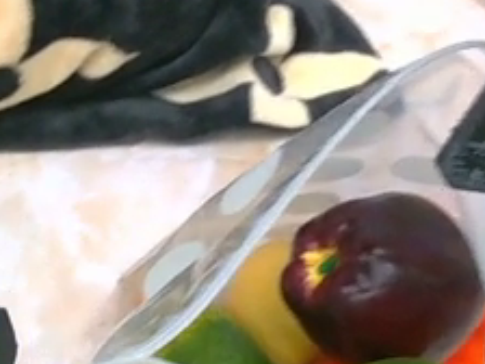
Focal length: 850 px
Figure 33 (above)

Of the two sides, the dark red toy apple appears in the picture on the right.
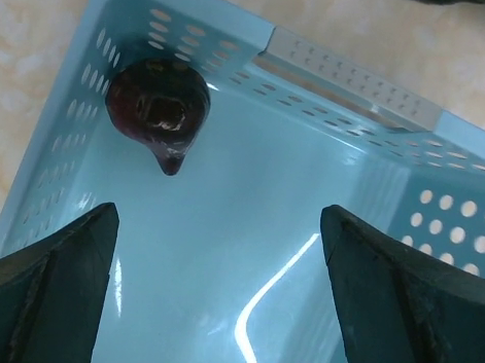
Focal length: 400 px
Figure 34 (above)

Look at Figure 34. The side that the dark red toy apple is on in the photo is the left.
